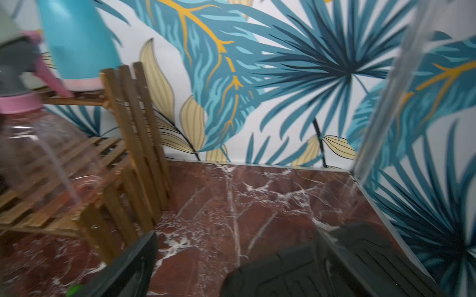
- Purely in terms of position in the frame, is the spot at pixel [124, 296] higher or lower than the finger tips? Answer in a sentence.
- In the frame, the spot at pixel [124, 296] appears lower than the finger tips.
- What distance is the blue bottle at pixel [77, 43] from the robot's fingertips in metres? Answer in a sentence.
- Distance from the claw tips to the blue bottle at pixel [77, 43] is estimated at 0.298 metres.
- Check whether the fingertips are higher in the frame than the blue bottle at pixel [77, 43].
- No.
